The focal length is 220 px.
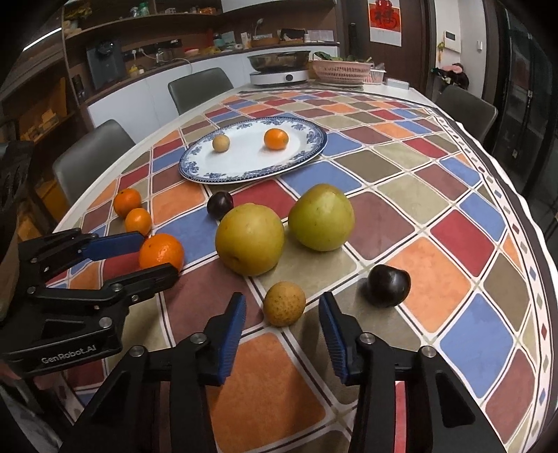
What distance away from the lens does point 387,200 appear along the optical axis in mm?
197

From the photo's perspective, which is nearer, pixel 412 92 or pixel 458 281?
pixel 458 281

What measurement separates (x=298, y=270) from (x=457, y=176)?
0.898 ft

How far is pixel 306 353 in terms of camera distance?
0.386 ft

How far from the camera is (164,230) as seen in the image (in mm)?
202

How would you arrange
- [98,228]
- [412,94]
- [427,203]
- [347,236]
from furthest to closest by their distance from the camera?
[412,94]
[98,228]
[427,203]
[347,236]

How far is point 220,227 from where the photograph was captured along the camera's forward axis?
141 mm

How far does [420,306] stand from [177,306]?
180 millimetres

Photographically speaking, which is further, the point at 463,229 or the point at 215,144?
the point at 215,144

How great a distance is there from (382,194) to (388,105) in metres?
0.439

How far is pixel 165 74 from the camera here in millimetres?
834

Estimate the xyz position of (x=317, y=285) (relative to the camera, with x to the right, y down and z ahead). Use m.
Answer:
(0.025, 0.032, 0.147)

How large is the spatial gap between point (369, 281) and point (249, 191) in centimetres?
15.4

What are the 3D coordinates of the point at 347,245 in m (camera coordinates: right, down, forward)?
(0.052, 0.004, 0.166)

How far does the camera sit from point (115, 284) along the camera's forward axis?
0.092 meters

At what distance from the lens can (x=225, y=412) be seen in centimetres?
9.5

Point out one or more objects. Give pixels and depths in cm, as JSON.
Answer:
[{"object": "small tan fruit", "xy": [284, 303], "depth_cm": 12.0}]

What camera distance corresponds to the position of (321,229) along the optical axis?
137 millimetres
